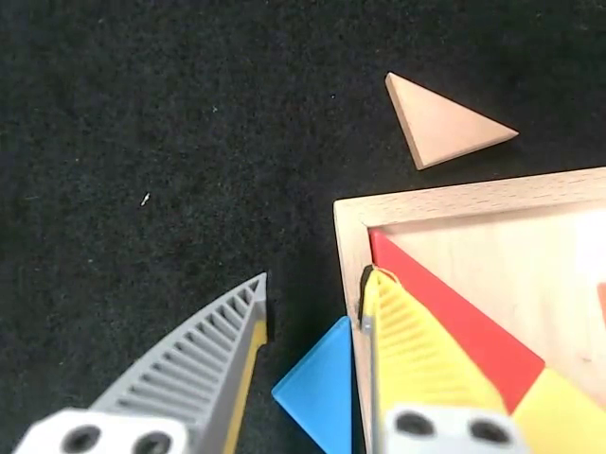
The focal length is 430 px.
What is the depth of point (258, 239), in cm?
14.9
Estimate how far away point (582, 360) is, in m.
0.14
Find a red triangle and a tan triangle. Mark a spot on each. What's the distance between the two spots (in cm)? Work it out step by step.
Red triangle: at (472, 321), depth ≈ 13.6 cm
Tan triangle: at (445, 122), depth ≈ 14.8 cm
Gap across the image ≈ 6.5 cm
Depth gap = 14.8 - 13.6 = 1.2 cm
Total distance = √(gap across the image² + depth gap²) = √(6.5² + 1.2²) = 6.6 cm
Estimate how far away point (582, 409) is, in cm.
13.2
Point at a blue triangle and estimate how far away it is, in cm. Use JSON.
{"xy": [317, 388], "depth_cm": 13.3}
